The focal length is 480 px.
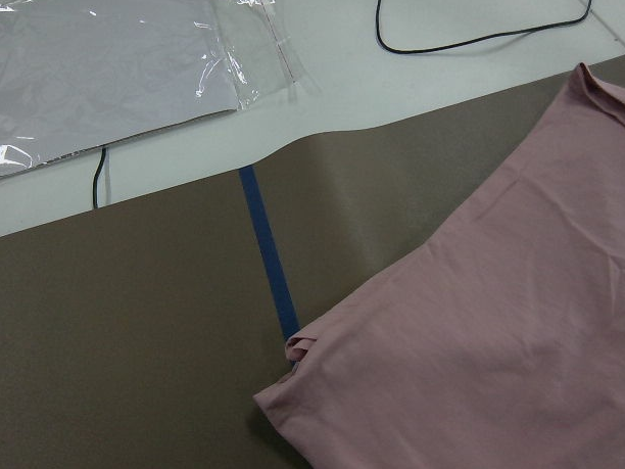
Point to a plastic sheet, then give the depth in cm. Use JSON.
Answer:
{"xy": [105, 72], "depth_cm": 54.6}

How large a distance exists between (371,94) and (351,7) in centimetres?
14.6

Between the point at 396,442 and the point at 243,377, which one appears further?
the point at 243,377

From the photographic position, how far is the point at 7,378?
0.886ft

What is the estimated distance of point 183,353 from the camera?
26.7 cm

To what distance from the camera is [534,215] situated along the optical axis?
0.289 m

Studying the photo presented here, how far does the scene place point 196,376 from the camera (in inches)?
10.22

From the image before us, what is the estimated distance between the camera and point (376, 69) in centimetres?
51.3

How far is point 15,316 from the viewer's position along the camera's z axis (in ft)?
0.950

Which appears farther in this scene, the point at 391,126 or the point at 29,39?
the point at 29,39

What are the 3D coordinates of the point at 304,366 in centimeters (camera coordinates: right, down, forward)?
(-0.4, 7.1, 25.6)

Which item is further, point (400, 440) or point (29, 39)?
point (29, 39)

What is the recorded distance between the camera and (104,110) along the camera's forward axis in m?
0.516

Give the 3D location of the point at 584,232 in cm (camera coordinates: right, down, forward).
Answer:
(16.0, -0.1, 28.0)

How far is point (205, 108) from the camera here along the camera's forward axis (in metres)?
0.505

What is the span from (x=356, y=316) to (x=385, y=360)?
2.9 cm

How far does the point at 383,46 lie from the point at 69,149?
13.96 inches

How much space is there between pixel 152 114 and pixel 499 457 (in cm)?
44.8
